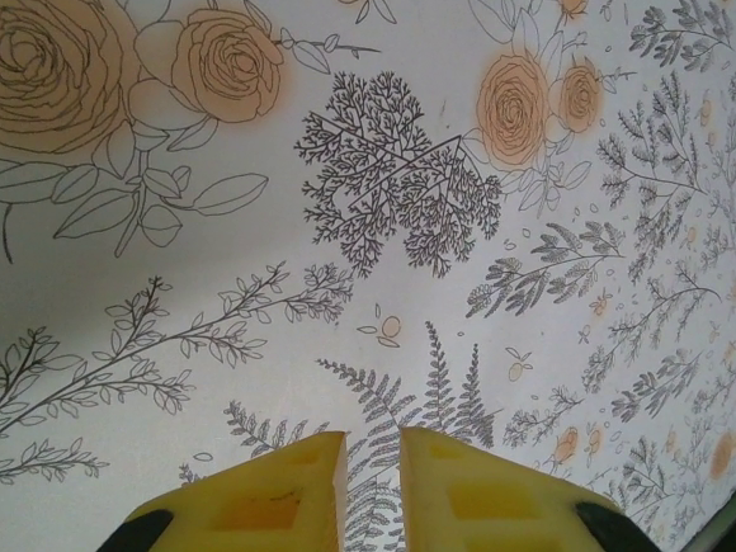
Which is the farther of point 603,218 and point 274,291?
point 603,218

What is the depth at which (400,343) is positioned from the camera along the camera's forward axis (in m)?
0.166

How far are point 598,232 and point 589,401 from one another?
85 millimetres

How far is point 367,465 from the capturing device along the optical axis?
0.546 ft

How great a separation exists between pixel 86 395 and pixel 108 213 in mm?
42

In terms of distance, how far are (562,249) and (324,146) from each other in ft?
0.405

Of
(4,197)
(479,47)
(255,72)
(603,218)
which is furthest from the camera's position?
(603,218)

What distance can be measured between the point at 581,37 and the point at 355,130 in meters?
0.116

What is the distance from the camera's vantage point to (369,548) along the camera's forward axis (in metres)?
0.174

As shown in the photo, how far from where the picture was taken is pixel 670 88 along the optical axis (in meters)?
0.242

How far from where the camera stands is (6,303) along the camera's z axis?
10.0 centimetres

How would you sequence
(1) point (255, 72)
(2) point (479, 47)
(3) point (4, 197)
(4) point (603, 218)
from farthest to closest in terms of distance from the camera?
1. (4) point (603, 218)
2. (2) point (479, 47)
3. (1) point (255, 72)
4. (3) point (4, 197)

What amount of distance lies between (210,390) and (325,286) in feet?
0.140

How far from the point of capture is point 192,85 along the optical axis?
114 millimetres

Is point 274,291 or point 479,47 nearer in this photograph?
point 274,291

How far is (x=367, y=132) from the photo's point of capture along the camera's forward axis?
0.473 feet

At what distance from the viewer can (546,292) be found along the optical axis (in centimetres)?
20.9

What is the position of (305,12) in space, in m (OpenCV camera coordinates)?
(-0.016, -0.068, 0.127)

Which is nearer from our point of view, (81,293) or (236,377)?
(81,293)

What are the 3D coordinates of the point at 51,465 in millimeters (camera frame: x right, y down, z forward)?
(-72, 43, 110)

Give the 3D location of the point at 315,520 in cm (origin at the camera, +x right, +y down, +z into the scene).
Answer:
(-0.7, 3.1, 6.2)

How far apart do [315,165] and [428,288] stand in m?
0.059

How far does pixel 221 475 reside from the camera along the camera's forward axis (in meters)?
0.073
